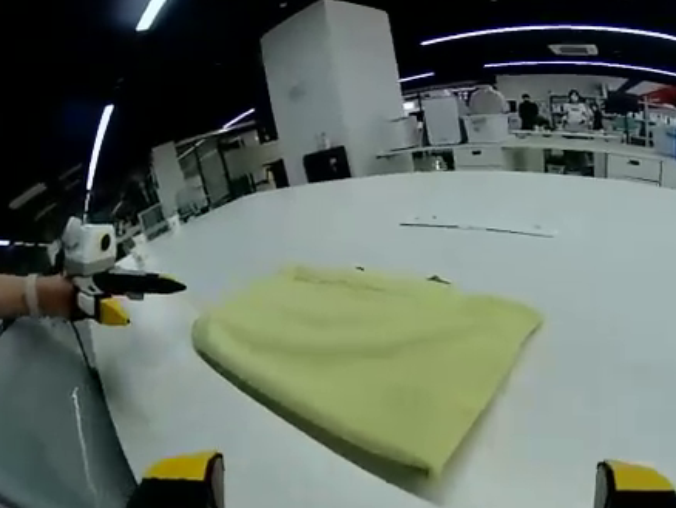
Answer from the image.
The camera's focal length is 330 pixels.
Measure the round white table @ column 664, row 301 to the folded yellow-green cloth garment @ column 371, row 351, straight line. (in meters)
Approximately 0.315 m.
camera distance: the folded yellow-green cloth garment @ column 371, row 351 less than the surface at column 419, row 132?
Yes
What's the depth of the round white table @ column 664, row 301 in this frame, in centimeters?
Maybe 20.6 cm.
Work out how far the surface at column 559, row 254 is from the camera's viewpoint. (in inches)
Roughly 14.1 in from the viewpoint.
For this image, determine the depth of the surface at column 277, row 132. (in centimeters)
It's roughly 340.3 cm from the lens.
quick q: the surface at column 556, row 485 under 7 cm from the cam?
No
